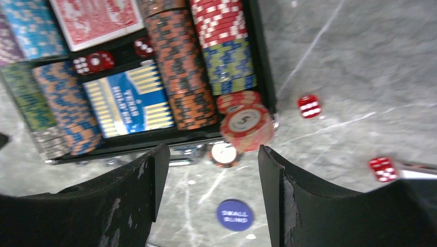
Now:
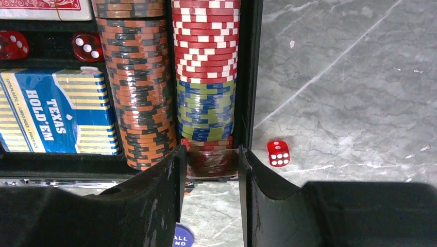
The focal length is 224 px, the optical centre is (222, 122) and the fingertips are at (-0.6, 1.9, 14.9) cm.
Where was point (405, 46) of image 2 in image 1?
out of view
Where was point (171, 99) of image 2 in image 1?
[203, 68]
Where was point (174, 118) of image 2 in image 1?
[208, 83]
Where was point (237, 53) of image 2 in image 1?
[242, 18]
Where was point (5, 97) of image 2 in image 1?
[102, 96]
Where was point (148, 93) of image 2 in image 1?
[182, 62]
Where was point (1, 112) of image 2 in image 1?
[101, 107]
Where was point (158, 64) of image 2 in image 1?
[187, 40]
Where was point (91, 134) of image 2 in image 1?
[154, 112]
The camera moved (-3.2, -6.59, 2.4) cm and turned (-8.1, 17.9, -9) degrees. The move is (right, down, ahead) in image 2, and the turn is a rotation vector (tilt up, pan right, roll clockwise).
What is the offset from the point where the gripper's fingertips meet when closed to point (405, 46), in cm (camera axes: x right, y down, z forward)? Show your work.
Match in image 1: out of view, so can't triangulate
Estimated depth ~ 16.7 cm
Right of the camera ~ 13.8 cm
Down from the camera ~ -5.7 cm
From the fingertips = (right, down, depth) - fingertips = (13.8, -5.7, 16.7) - (-0.6, 1.9, 14.9) = (14.4, -7.6, 1.8) cm
Between the fingers? no
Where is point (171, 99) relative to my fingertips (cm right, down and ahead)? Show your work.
Match in image 1: (203, 68)
Lens distortion: small
Corrected for the turn = (203, 68) rotated by (8.1, -17.9, 9) degrees = (138, 19)
Parallax in y = 19 - 99 = -80 px
Pixels from centre = 19 - 122 = -103 px
Depth = (focal length * move down - pixels from centre * move ahead) / parallax = (224 * (-6.59) - (-103) * 2.4) / (-80) = (-1476.16 - (-247.2)) / (-80) = -1228.96 / (-80) = 15.4 cm
Right of the camera = (x - centre x) * depth / focal length = (171 - 222) * 15.4 / 224 = -3.5 cm
Down from the camera = (y - centre y) * depth / focal length = (99 - 122) * 15.4 / 224 = -1.6 cm
From the fingertips = (right, down, depth) - fingertips = (-3.5, -1.6, 15.4) - (-0.6, 1.9, 14.9) = (-2.9, -3.5, 0.5) cm
Between the fingers? no
